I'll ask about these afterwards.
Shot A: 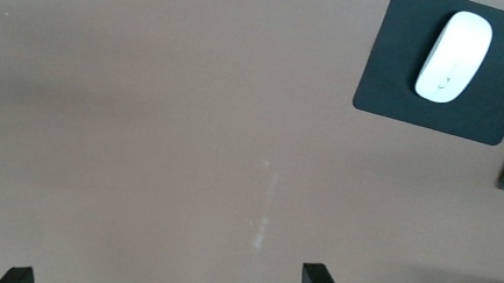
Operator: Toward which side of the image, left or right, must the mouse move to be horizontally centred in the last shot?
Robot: Left.
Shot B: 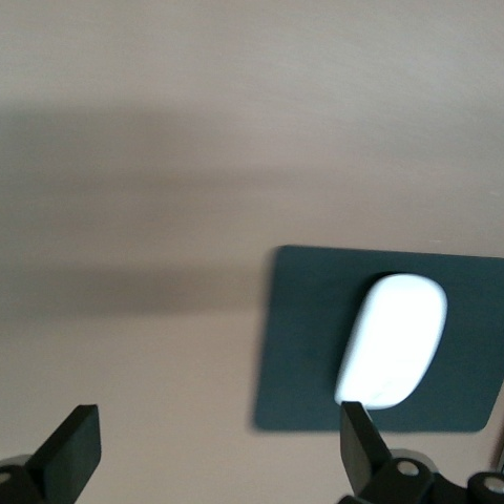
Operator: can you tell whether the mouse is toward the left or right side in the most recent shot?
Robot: Right.
